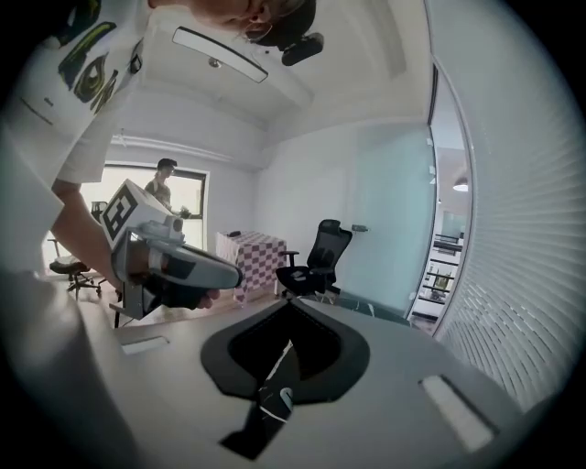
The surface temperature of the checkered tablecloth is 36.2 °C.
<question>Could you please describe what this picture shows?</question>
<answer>A fisheye view of a bright office-like room shows a person holding a handheld device with a black-and-white marker on it, another person near a window, office chairs, a table with a checkered cloth, and a dark gripper-like part in the foreground.</answer>
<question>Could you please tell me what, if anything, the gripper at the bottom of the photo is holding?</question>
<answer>The gripper does not appear to be holding any clear object.</answer>
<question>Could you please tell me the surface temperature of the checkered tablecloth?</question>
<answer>36.2 °C</answer>
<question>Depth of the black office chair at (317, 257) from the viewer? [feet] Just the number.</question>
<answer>5.6</answer>
